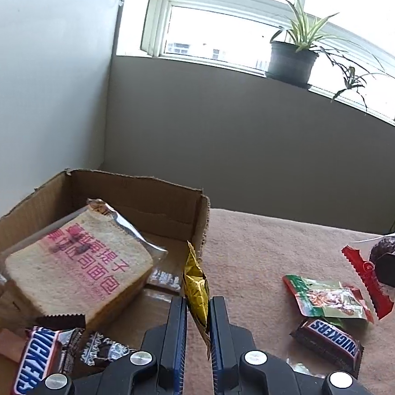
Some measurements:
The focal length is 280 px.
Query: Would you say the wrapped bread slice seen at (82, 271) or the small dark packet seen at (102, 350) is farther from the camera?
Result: wrapped bread slice
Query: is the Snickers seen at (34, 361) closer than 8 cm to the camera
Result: No.
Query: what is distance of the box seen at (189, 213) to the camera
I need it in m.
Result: 0.292
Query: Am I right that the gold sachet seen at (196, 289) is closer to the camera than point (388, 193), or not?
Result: Yes.
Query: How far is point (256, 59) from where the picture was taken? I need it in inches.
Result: 53.9
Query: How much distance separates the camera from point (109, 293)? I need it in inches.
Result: 6.7
